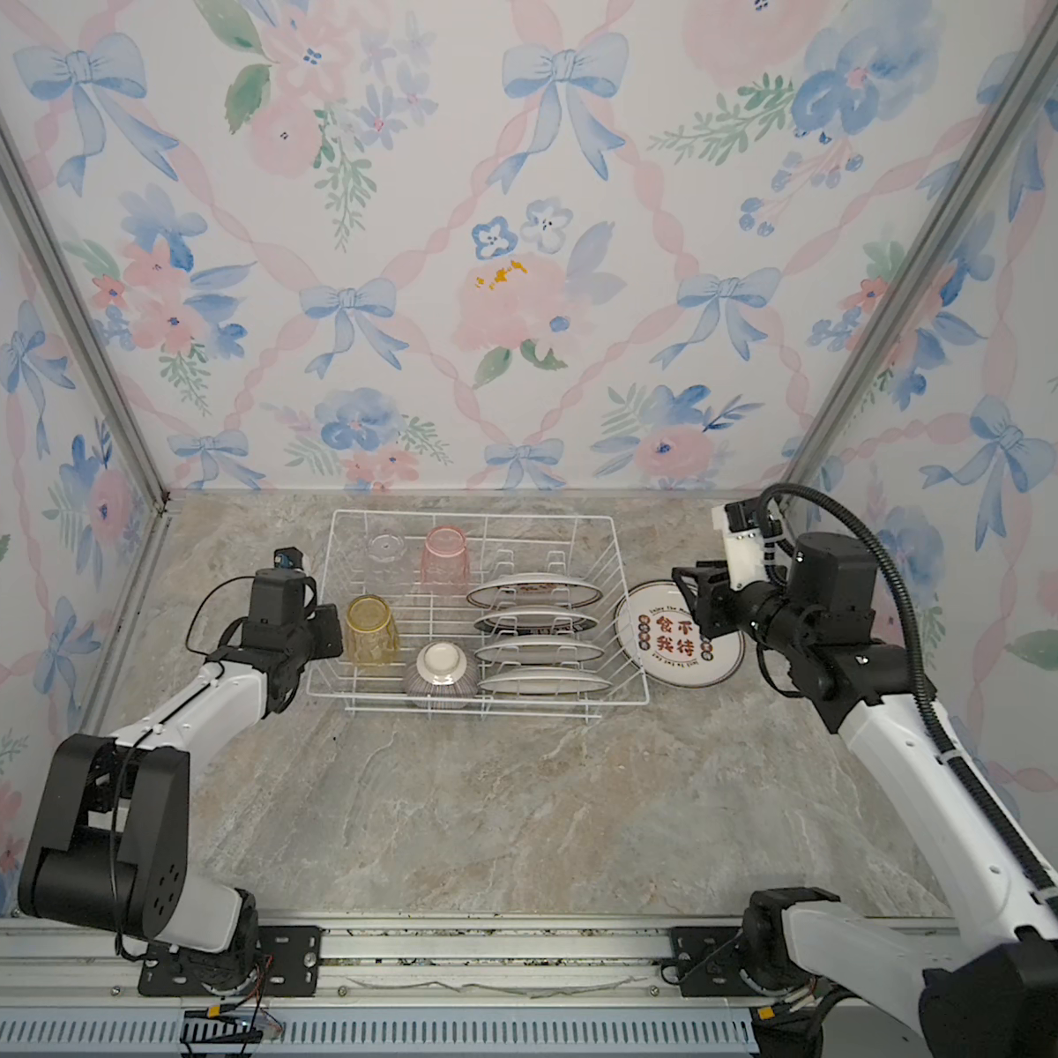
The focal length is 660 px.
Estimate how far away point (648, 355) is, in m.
1.047
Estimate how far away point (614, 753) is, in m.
0.917
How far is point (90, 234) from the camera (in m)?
0.898
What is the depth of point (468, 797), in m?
0.880
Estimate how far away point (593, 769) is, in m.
0.904
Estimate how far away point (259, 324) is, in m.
1.004
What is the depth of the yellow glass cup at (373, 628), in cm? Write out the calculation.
Opposite edges: (373, 591), (373, 665)
Real size ≈ 10.5 cm
Apparent size = 665 − 591 = 74 px
Depth = focal length × real size / apparent size = 660 × 10.5 / 74 = 93.6 cm
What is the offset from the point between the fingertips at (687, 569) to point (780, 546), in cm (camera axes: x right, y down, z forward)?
3.9, -2.5, -14.0
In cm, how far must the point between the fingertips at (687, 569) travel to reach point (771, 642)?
16.4
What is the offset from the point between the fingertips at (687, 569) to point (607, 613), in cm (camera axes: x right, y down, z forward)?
-4.6, 6.7, 19.0
